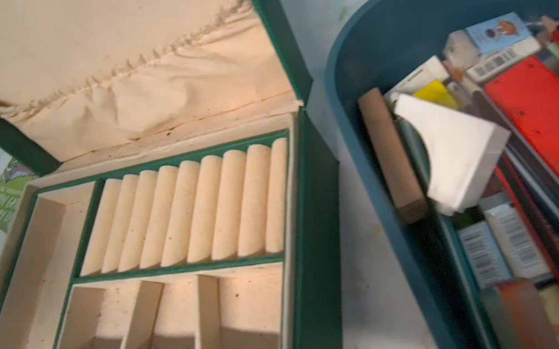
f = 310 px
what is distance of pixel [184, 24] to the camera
18.1cm

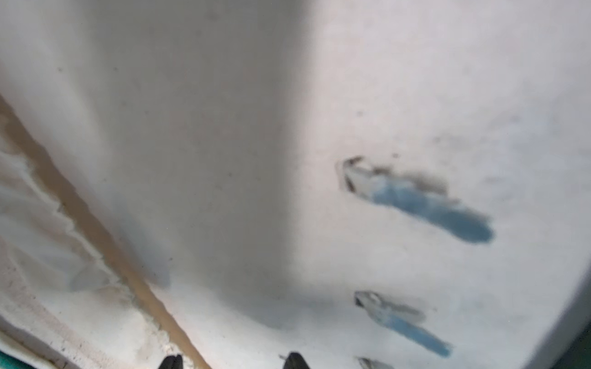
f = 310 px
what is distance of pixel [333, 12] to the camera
4.3cm

